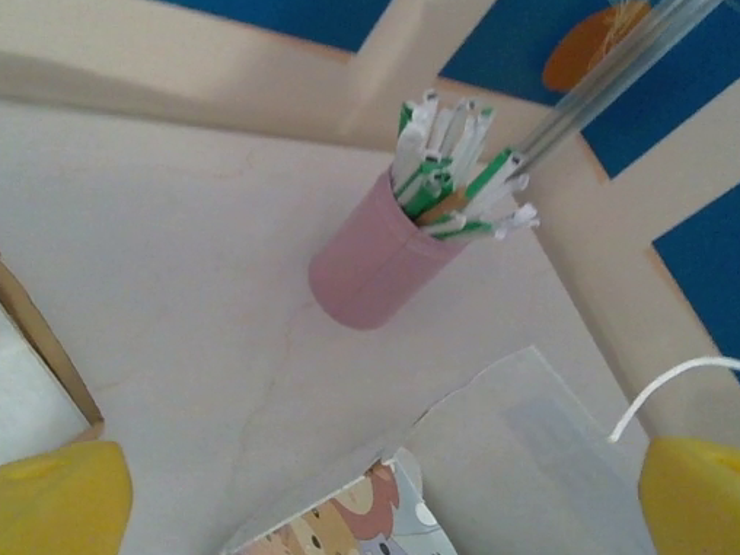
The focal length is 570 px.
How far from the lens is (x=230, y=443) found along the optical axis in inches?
18.34

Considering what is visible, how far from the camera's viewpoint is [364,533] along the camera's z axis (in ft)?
0.81

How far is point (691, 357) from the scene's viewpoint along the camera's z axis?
29.79 inches

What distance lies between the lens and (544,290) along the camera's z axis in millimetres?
822

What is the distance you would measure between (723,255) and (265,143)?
59.4cm

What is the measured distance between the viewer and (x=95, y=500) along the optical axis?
86mm

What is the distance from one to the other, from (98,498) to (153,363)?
1.327 feet

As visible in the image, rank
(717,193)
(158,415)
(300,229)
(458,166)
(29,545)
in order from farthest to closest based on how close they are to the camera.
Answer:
(717,193), (300,229), (458,166), (158,415), (29,545)

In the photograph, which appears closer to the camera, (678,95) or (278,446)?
(278,446)

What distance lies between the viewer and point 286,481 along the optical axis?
47.3cm

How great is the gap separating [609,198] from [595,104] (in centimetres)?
14.4

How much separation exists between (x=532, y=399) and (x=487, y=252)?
0.51 meters

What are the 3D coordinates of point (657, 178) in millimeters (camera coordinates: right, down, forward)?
(403, -139, 789)

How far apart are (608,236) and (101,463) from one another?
0.86 meters

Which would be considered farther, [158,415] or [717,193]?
[717,193]

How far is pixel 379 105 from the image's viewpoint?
73.5 centimetres

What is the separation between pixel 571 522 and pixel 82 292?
0.40 metres

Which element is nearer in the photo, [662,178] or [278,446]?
[278,446]

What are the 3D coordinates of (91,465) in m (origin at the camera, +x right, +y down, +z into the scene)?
(-0.041, 0.027, 0.085)

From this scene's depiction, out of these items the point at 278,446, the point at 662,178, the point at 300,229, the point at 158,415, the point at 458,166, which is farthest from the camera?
the point at 662,178

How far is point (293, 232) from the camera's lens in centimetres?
62.4

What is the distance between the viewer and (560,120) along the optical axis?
880 millimetres

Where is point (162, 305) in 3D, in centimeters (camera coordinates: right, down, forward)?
(-18.0, 2.4, 49.8)
